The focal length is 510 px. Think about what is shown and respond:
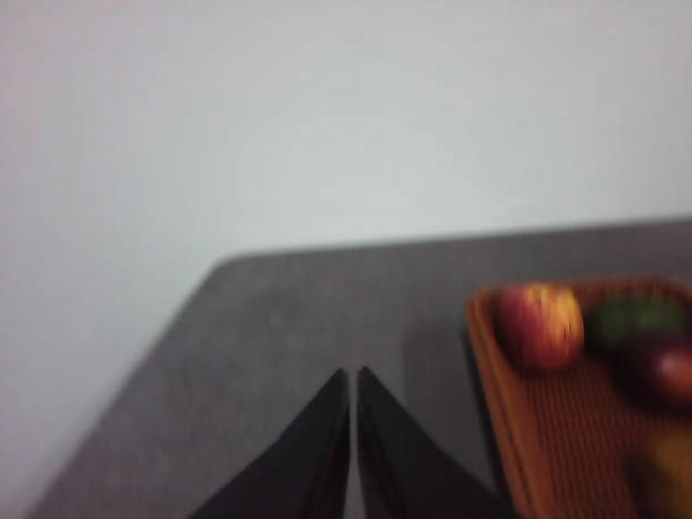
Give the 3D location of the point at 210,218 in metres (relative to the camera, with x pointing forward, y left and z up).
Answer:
(0.770, 0.202, 0.061)

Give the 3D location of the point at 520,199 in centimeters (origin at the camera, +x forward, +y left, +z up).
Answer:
(73.7, -25.2, 8.6)

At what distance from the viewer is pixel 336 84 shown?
26.94 inches

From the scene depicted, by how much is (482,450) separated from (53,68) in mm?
702

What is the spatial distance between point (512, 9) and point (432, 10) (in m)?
0.099

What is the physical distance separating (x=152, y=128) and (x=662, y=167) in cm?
71.2

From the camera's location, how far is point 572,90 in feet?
2.212

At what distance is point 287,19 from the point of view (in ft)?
2.155

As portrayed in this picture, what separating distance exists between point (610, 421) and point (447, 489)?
364 mm

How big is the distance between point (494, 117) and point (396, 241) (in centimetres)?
22.3

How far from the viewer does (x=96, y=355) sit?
0.860 m

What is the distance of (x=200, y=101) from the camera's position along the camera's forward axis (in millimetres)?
702

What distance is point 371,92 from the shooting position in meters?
0.686

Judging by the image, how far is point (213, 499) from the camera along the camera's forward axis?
0.241 feet

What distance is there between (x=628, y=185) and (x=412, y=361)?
0.454 metres

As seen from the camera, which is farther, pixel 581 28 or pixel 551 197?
pixel 551 197

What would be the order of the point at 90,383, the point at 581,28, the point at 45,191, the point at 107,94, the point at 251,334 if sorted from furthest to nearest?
the point at 90,383, the point at 45,191, the point at 107,94, the point at 581,28, the point at 251,334

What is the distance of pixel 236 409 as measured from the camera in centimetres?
46.2

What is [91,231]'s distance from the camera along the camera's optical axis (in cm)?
78.2

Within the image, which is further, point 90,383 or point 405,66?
point 90,383

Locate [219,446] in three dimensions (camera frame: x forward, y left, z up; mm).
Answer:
(422, 103, -153)

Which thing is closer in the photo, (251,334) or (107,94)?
(251,334)

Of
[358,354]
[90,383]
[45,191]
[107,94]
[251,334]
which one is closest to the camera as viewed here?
[358,354]
